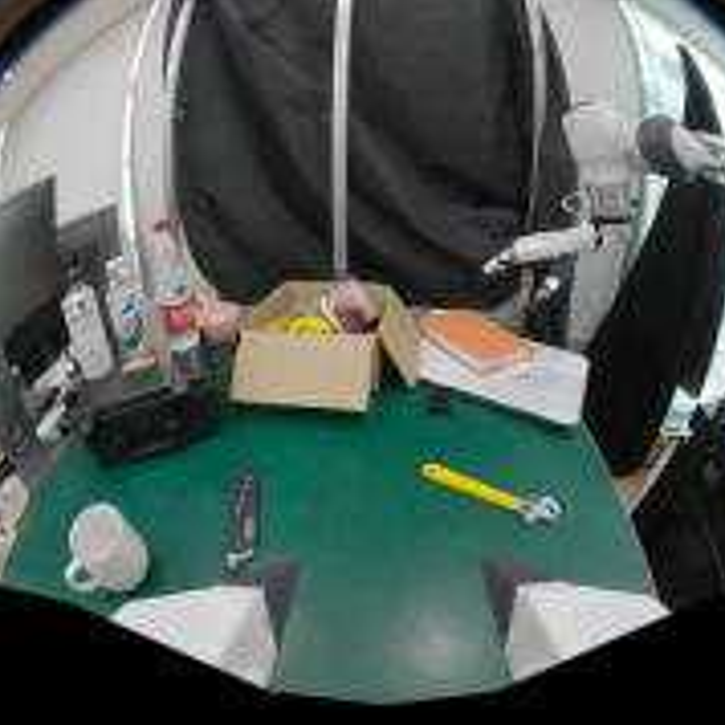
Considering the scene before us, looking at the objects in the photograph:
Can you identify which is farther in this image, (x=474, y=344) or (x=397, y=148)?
(x=397, y=148)

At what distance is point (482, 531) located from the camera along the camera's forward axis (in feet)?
1.275

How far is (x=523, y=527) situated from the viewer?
0.386 m

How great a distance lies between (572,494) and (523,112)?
0.864 m

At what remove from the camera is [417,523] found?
1.336 ft

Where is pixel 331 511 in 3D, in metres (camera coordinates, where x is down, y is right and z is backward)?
(0.190, -0.041, -0.428)

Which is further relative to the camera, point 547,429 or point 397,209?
point 397,209

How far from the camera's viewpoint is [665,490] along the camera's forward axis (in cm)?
68.5

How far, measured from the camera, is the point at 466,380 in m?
0.655

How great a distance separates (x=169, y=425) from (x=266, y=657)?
1.574ft

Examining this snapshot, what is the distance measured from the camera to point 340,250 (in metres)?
0.856

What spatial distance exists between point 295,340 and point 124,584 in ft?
1.503

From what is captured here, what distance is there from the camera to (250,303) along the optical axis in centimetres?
107.3

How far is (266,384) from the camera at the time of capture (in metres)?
0.568

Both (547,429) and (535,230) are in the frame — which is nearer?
(547,429)

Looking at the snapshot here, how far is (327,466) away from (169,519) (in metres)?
0.247

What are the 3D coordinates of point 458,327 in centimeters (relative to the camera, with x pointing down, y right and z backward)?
(-7.9, 21.1, -77.1)

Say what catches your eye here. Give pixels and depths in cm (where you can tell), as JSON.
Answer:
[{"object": "black adapter", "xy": [437, 405], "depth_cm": 58.9}, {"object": "black case", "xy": [152, 417], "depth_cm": 46.9}, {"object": "green table", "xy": [364, 507], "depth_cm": 43.4}, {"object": "cardboard box", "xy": [315, 360], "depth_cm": 57.4}, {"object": "yellow wrench", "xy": [490, 494], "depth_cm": 42.5}, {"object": "white mug", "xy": [107, 547]}]
